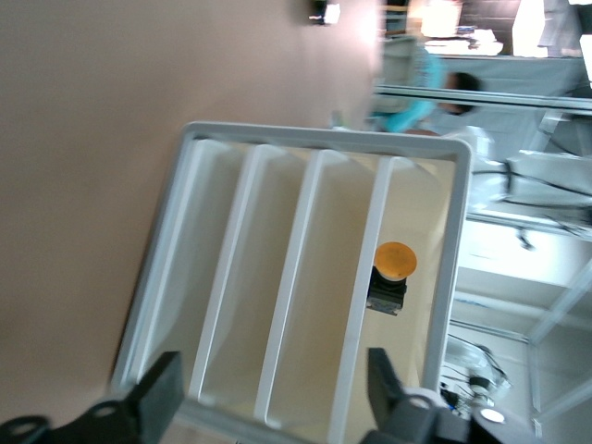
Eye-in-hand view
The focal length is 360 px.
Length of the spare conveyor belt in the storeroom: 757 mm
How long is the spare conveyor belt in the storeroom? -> 757 mm
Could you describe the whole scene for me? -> A pale bin split into four long compartments sits on a plain brownish surface, with a small orange-topped black part in its rightmost compartment. Dark gripper fingers reach in from the bottom edge. Along the right side, there is a metal frame with cables, and a blurry person in a turquoise top is in the background.
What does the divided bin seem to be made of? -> It seems to be made of plastic.
Checking: how far is the orange-capped button at pixel (394, 270) from my camera right now? -> 32.1cm
Any idea how far point (244, 52) is from the orange-capped button at pixel (394, 270)? -> 35.0cm
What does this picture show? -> It shows a robot gripper's view of a light-coloured divided bin holding a single small part with a round orange top.
